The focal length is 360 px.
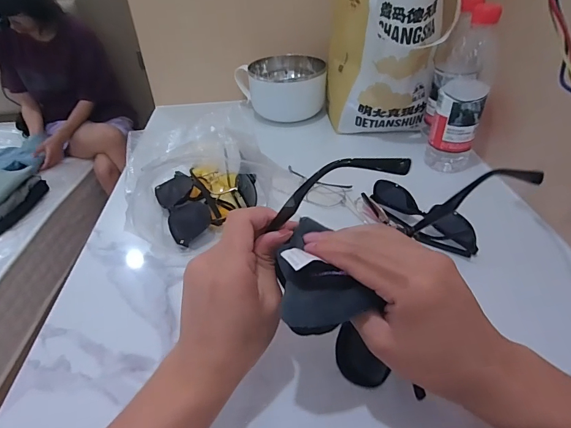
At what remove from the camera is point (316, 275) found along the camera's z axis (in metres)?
0.25

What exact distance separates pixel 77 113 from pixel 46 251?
665 mm

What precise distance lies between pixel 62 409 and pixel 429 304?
12.27 inches

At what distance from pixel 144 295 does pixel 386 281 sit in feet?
0.93

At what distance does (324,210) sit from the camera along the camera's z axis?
50.8cm

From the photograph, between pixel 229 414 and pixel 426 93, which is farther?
pixel 426 93

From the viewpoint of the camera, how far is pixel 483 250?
504mm

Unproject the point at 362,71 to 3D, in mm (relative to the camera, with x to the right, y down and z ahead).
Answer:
(132, -245, 614)

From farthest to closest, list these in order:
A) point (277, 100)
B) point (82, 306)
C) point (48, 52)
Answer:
point (48, 52)
point (277, 100)
point (82, 306)

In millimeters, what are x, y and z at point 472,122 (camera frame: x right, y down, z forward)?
(263, -129, 508)

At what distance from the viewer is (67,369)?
0.34m

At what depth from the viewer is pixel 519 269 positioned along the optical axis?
46.0 cm

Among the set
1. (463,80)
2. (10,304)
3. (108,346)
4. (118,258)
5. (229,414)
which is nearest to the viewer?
(229,414)

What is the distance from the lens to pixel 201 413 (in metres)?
0.24

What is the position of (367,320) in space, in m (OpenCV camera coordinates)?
(0.056, 0.072, 0.249)

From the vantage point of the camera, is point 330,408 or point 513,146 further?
point 513,146

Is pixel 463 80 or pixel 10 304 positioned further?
pixel 10 304

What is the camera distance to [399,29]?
0.52 metres

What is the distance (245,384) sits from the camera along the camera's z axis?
31.6 centimetres

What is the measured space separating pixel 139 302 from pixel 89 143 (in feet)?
4.49

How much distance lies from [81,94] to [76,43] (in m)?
0.21

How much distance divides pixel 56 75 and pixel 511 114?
5.488ft

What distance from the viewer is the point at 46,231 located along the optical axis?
1.24 meters
